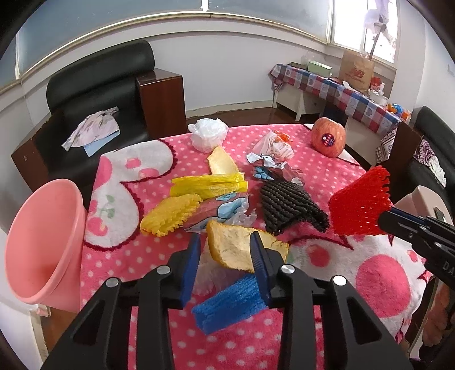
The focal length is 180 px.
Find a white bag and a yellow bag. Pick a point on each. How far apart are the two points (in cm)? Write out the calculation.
White bag: at (208, 134), depth: about 25.7 cm
Yellow bag: at (210, 185), depth: about 21.1 cm
Offset across the image: about 8.1 cm
Depth offset = 25.7 - 21.1 = 4.6 cm
Straight-line distance = sqrt(offset across the image^2 + depth offset^2) = sqrt(8.1^2 + 4.6^2) = 9.3 cm
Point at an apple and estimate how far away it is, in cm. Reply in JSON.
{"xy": [328, 139], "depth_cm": 28.2}
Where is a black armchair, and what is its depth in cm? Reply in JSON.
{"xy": [99, 85], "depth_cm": 75.2}
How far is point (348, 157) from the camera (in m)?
0.309
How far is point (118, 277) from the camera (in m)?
0.152
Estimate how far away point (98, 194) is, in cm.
22.1
